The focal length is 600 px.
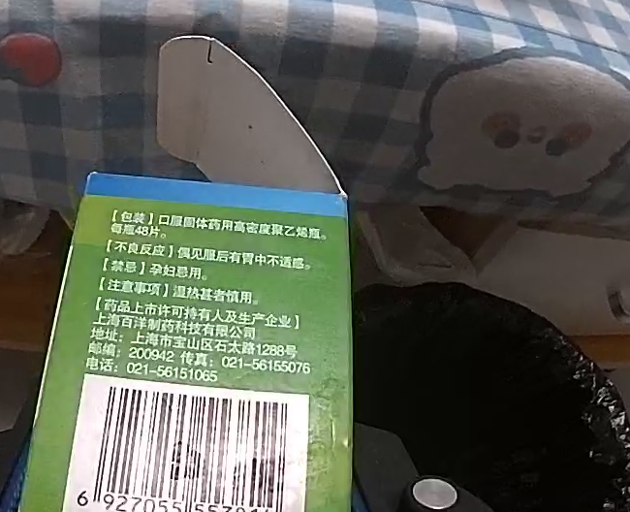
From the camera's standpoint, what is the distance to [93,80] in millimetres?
180

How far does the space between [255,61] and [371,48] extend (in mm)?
39

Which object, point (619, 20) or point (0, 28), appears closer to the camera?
point (0, 28)

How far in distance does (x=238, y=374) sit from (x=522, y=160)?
194 mm

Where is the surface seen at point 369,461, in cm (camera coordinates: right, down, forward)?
(1.0, 3.2, 8.9)

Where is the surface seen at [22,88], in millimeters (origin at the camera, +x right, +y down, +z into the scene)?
(-97, -57, 178)

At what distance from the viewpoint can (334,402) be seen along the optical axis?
87mm

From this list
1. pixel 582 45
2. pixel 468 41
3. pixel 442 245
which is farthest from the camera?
pixel 442 245

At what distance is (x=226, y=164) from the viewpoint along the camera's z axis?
0.403 ft

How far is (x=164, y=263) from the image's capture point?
0.092m

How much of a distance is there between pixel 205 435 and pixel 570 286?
0.414 metres

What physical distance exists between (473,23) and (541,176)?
84 millimetres

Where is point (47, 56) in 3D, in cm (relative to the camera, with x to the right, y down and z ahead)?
(-8.3, -6.5, 16.9)

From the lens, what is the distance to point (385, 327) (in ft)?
1.214

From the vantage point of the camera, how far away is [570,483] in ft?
1.263

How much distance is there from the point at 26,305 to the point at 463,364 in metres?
0.326

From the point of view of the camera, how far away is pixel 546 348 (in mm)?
394

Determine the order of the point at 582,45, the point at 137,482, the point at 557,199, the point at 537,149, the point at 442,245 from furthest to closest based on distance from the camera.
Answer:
the point at 442,245 → the point at 557,199 → the point at 537,149 → the point at 582,45 → the point at 137,482

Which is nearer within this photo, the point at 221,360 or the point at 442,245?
the point at 221,360

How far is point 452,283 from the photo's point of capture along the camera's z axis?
0.386m

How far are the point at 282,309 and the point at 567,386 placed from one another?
1.194 feet

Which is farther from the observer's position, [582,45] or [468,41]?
[582,45]

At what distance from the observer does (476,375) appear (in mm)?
435
